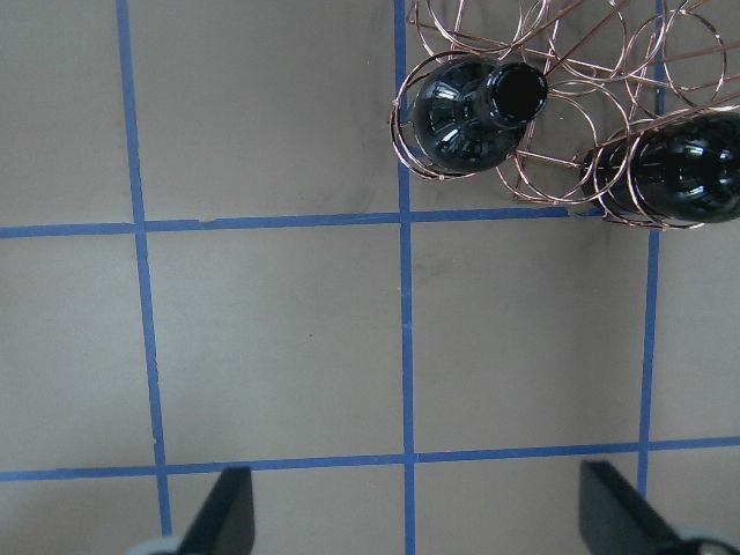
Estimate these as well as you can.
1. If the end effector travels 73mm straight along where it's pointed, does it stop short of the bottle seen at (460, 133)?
Yes.
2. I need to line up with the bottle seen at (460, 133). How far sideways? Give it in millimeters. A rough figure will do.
Right by 40mm.
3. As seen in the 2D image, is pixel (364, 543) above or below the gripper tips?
Below.
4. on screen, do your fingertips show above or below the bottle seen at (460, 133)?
Below.
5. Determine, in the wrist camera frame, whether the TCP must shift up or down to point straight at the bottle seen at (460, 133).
Up.
